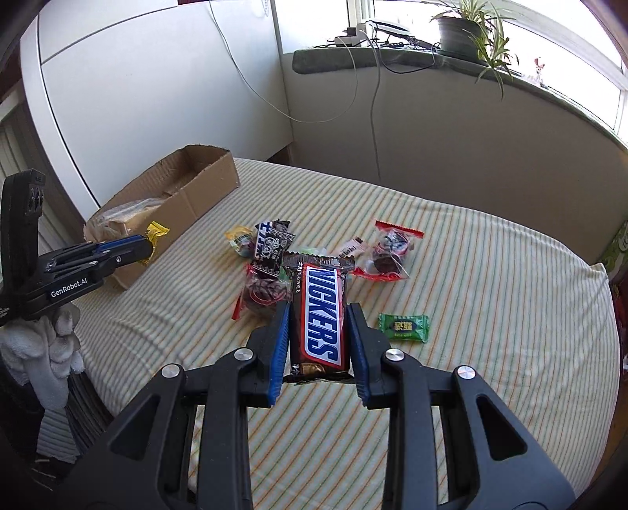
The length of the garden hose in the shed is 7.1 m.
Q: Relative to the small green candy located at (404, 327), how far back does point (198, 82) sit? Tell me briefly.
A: The front-to-back separation from the small green candy located at (404, 327) back to point (198, 82) is 8.4in.
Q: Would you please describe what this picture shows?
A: A black gripper holds a wrapped chocolate bar above a striped cloth with assorted sweets on it, while another robotic gripper holds a yellow-wrapped item near an open cardboard box.
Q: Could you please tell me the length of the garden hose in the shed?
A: 7.1 m
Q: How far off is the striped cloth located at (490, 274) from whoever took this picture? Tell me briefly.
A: The distance between the lens and the striped cloth located at (490, 274) is 8.3in.
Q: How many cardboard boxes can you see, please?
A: Just one.
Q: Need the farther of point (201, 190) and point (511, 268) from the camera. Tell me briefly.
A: Of point (201, 190) and point (511, 268), the one farther from the camera is point (201, 190).
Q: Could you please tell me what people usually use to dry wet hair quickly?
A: A hair dryer.
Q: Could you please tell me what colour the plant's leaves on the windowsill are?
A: The plant's leaves are green.
